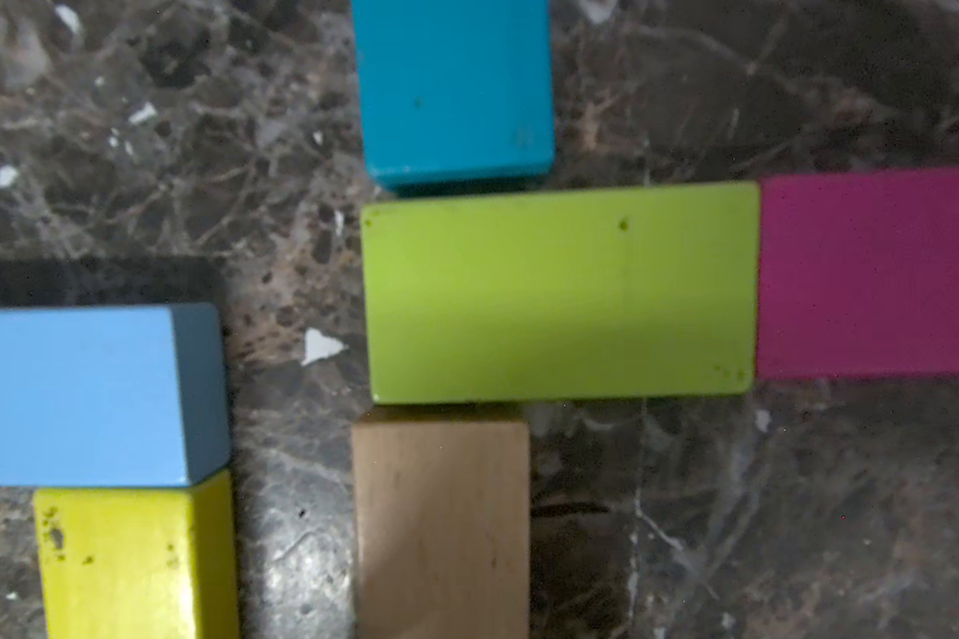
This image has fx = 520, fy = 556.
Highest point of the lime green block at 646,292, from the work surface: 15mm
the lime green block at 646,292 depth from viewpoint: 80mm
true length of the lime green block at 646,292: 60mm
